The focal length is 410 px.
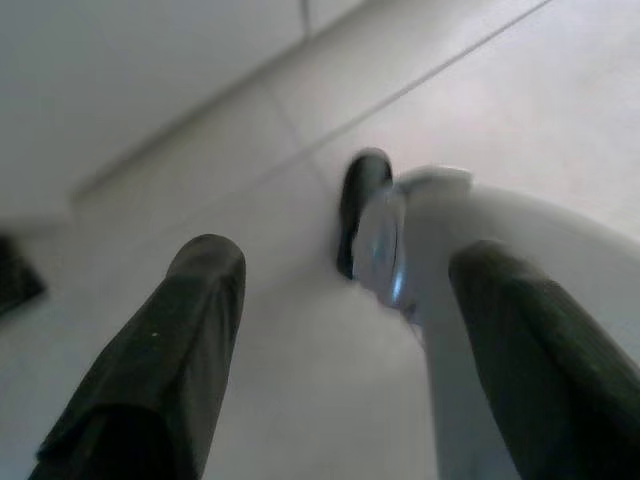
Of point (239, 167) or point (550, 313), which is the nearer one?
point (550, 313)

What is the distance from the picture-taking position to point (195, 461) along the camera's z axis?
0.066m

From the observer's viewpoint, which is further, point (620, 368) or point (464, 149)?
point (464, 149)

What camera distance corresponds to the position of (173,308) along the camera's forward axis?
0.068 metres

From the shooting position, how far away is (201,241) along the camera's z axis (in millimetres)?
99

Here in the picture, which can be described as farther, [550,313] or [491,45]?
[491,45]

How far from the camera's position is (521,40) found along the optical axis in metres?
0.543

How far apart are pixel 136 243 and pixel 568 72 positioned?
2.093 feet

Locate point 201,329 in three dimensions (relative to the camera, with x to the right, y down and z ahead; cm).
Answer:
(-2.0, 1.5, 6.6)

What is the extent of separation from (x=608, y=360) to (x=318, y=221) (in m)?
0.515

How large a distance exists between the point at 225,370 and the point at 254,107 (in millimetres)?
513

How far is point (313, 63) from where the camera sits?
1.783ft

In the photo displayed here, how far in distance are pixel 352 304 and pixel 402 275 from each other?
32.9cm

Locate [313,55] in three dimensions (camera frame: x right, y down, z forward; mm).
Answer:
(-12, -247, 542)

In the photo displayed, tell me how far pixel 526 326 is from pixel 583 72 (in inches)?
24.59

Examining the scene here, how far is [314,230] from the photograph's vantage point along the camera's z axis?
572 mm

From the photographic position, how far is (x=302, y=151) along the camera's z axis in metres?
0.558

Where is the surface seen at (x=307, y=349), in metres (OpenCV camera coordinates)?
(-0.021, 0.158, 0.586)

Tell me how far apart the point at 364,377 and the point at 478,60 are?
0.468m

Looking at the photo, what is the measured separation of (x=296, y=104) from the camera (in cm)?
55.0

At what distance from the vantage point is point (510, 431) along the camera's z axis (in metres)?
0.076
